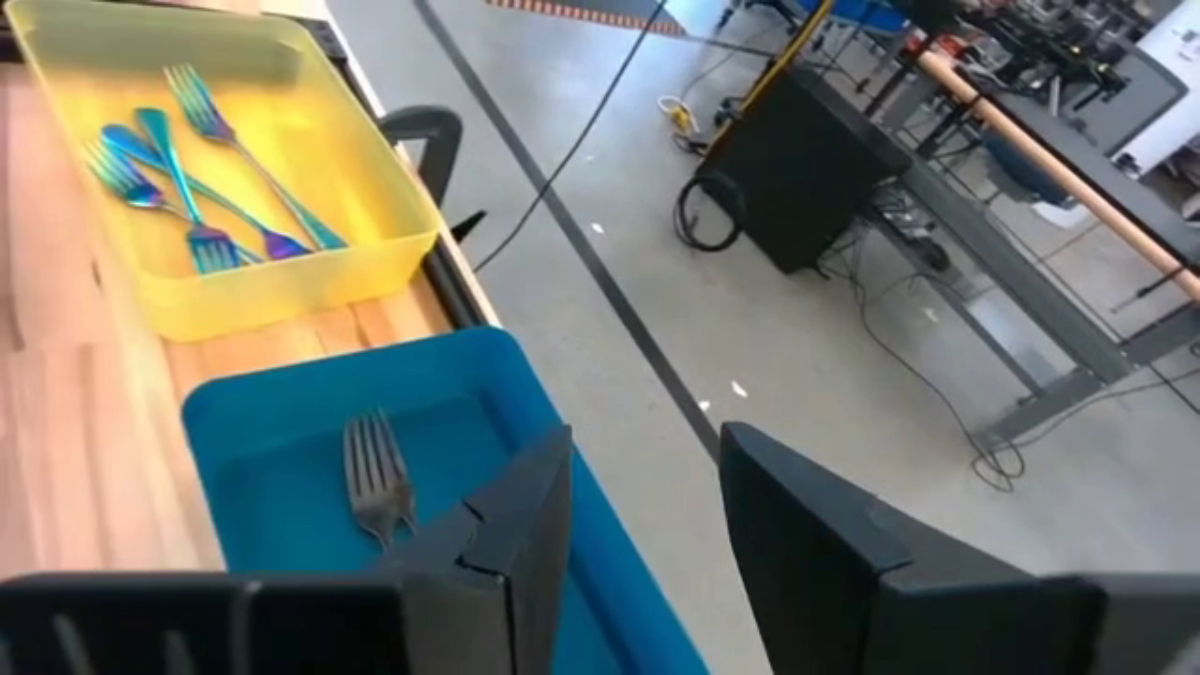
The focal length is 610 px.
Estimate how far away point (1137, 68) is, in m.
2.423
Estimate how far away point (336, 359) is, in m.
0.329
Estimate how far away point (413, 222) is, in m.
0.460
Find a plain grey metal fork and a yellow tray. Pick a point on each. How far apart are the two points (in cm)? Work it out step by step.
Plain grey metal fork: at (377, 475), depth ≈ 36.0 cm
Yellow tray: at (98, 45), depth ≈ 43.7 cm
Gap across the image ≈ 37.4 cm
Depth gap = 43.7 − 36.0 = 7.7 cm
Distance = √(gap across the image² + depth gap²) = √(37.4² + 7.7²) = 38.2 cm
